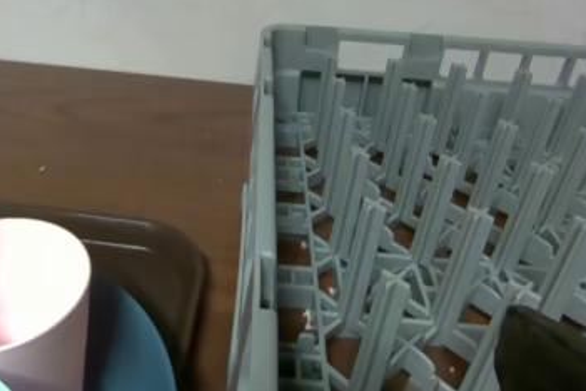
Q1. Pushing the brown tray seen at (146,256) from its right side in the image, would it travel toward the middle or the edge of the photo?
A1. the edge

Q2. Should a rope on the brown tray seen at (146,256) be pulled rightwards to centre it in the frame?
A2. yes

